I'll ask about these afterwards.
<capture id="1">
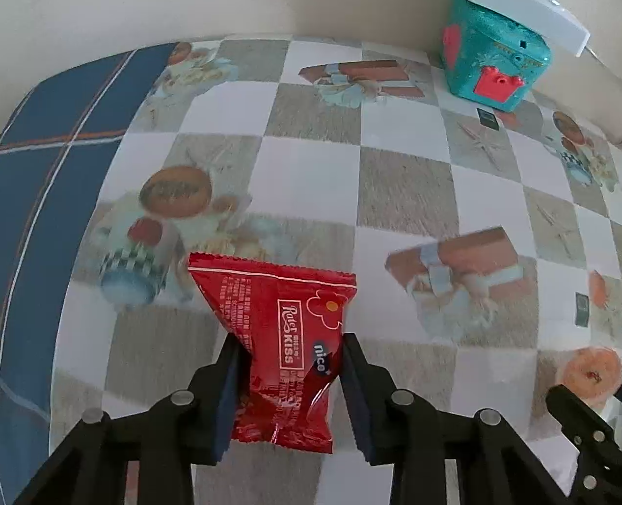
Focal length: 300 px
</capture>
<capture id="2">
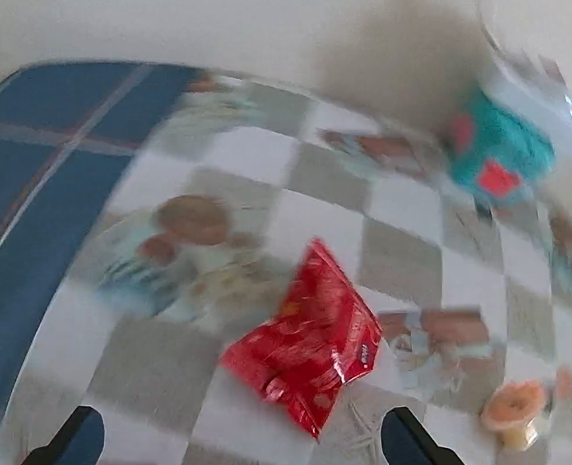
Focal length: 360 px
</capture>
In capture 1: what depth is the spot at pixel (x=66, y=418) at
0.122 meters
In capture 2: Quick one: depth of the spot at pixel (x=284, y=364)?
0.157 meters
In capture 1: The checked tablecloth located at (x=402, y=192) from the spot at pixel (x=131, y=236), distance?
0.172 meters
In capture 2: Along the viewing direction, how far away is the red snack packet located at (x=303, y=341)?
0.163 meters
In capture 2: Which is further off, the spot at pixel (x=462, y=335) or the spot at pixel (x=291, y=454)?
the spot at pixel (x=462, y=335)
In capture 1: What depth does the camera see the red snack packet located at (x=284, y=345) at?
0.098 meters
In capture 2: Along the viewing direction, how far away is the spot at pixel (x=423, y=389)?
0.196 meters
